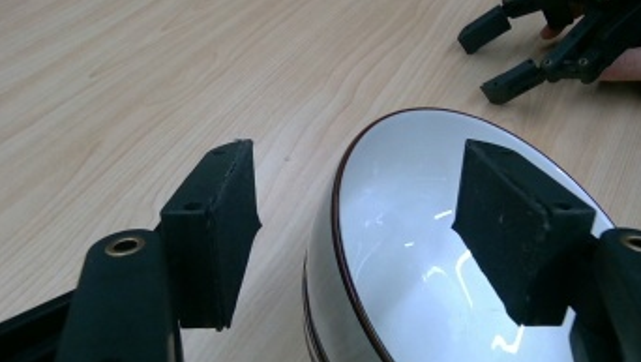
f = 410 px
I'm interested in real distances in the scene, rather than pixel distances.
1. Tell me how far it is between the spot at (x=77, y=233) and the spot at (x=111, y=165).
As the crow flies, the spot at (x=77, y=233) to the spot at (x=111, y=165) is 2.1 inches.
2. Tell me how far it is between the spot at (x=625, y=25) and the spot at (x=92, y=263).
As the crow flies, the spot at (x=625, y=25) to the spot at (x=92, y=263) is 12.8 inches.
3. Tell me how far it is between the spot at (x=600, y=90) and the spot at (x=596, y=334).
As the crow flies, the spot at (x=600, y=90) to the spot at (x=596, y=334) is 13.2 inches.
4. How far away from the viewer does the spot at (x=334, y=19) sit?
The image puts the spot at (x=334, y=19) at a depth of 14.9 inches.
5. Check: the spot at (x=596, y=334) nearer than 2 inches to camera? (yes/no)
No.
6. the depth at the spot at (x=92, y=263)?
Seen from the camera, the spot at (x=92, y=263) lies at a depth of 2.7 inches.
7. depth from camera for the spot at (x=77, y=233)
The camera sees the spot at (x=77, y=233) at a depth of 10.2 inches.
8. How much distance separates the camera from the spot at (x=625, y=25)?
From the viewpoint of this photo, the spot at (x=625, y=25) is 10.2 inches away.
